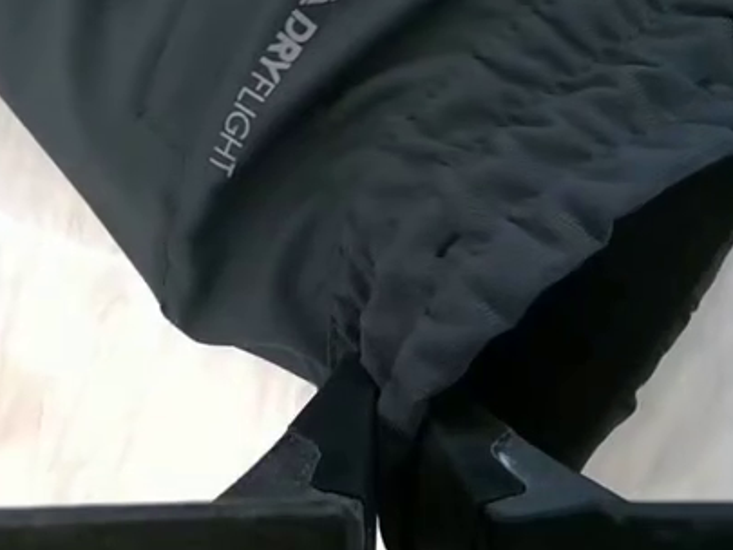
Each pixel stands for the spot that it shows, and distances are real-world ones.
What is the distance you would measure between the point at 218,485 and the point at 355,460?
11.2 cm

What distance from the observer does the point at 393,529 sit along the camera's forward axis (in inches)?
3.57

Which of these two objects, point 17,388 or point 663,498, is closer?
point 663,498

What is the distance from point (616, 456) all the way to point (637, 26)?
94mm

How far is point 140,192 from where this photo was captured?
6.36 inches

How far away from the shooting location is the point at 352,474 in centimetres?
6.3

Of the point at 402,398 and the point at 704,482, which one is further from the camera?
the point at 704,482

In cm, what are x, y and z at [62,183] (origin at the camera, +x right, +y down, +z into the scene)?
(-10.1, -3.0, 18.8)

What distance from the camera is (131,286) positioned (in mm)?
177

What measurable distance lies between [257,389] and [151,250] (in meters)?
0.050

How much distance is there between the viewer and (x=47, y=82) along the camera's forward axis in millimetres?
172

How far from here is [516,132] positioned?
0.122m

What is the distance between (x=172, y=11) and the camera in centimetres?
16.0

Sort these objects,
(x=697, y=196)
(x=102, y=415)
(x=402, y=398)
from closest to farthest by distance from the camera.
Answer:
(x=402, y=398) → (x=697, y=196) → (x=102, y=415)

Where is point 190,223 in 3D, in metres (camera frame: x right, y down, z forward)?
(-0.046, -0.013, 0.150)

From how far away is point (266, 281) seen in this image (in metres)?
0.146

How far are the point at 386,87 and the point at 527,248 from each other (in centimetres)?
6.0

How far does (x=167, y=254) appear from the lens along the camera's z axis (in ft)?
0.509

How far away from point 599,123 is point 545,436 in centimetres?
6.5

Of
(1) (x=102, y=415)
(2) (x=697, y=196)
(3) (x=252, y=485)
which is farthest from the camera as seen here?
(1) (x=102, y=415)

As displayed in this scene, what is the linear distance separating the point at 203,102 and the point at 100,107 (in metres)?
0.036

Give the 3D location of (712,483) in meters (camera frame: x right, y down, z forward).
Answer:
(0.073, 0.044, 0.127)

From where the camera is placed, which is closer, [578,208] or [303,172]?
[578,208]
